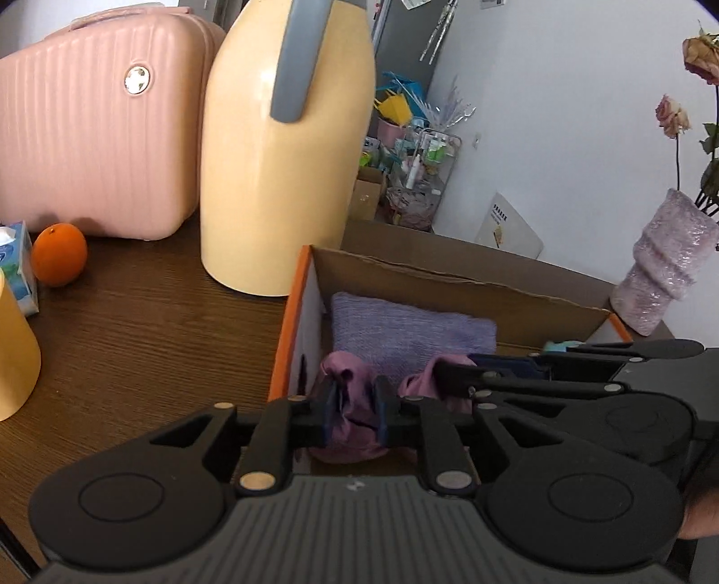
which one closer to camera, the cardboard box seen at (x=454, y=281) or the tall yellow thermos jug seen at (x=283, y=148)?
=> tall yellow thermos jug
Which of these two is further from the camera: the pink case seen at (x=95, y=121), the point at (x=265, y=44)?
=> pink case seen at (x=95, y=121)
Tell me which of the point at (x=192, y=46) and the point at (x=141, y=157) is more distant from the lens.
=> point at (x=141, y=157)
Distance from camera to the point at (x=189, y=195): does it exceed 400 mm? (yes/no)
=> no
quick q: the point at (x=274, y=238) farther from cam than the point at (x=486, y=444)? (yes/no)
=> yes
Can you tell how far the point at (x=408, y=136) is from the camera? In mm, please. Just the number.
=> 1931
